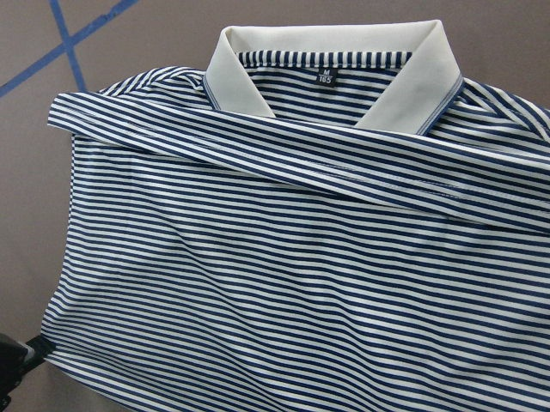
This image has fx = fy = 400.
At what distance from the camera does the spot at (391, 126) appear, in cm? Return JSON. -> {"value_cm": 27.4}
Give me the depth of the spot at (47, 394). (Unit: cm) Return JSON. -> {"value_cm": 41.9}
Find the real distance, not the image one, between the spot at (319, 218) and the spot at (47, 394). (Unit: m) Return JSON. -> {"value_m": 0.356}
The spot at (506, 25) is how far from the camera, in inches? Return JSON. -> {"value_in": 9.9}
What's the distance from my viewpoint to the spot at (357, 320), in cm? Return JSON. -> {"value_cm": 29.1}
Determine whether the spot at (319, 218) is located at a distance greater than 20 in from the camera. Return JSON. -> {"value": false}
